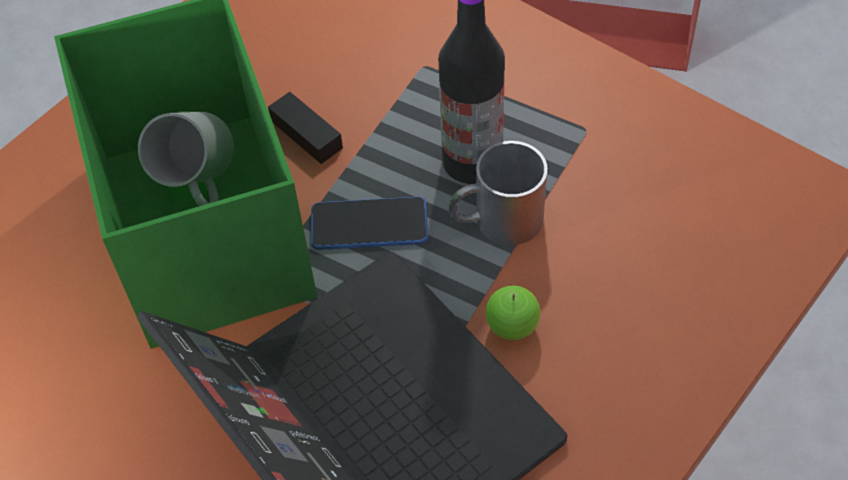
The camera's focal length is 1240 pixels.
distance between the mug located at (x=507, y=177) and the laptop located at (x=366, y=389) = 0.3 meters.
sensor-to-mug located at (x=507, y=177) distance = 1.5 meters.
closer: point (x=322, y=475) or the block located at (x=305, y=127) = Point (x=322, y=475).
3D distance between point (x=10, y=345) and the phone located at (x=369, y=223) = 0.4 meters.
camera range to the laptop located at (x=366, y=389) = 1.4 meters.
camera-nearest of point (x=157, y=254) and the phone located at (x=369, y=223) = Point (x=157, y=254).
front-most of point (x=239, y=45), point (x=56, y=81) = Point (x=239, y=45).
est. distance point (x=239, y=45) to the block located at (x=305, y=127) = 0.2 meters.
